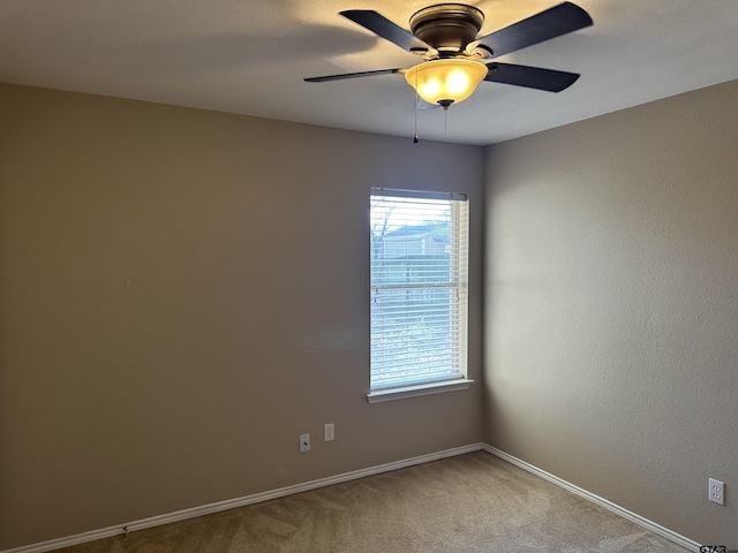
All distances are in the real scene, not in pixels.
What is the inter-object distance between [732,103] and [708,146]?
8.5 inches

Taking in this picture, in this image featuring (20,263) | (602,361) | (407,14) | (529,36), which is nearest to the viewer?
(529,36)

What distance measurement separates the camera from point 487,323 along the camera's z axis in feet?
13.0

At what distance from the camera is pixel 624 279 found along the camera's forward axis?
9.64 feet

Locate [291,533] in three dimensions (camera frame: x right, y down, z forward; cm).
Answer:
(-42, 141, 275)

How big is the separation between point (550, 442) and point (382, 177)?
215 cm

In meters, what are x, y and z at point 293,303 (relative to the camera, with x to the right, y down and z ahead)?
(-0.48, 0.17, 3.22)

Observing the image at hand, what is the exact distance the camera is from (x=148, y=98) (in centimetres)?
273

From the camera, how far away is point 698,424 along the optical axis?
2592 millimetres

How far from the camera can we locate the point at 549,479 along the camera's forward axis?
341cm

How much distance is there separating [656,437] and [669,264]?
952 mm

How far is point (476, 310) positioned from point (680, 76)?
82.5 inches

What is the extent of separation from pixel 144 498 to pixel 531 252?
288 centimetres

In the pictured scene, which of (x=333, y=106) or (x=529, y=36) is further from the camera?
(x=333, y=106)

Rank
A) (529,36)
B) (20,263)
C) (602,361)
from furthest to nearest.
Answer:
(602,361)
(20,263)
(529,36)

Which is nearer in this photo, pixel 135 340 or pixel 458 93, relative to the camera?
pixel 458 93

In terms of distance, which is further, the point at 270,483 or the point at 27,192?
the point at 270,483

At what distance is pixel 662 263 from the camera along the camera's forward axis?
2742 millimetres

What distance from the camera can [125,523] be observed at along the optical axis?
2785mm

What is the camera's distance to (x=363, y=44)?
1987 millimetres

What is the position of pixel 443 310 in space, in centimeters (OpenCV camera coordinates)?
(57, 26, 388)

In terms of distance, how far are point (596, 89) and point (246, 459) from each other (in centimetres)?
287

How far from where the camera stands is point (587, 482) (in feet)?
10.4
